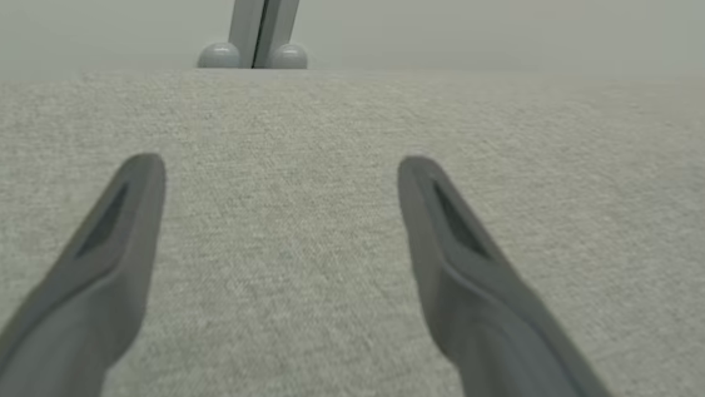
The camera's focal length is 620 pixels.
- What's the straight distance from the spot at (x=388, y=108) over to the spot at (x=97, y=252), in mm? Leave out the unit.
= 193
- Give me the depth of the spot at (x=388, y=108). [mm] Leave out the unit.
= 259
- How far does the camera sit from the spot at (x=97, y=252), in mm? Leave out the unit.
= 78
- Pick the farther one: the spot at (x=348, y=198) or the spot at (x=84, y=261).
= spot at (x=348, y=198)
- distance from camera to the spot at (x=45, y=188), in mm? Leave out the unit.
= 171
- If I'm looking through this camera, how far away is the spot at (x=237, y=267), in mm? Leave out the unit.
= 160
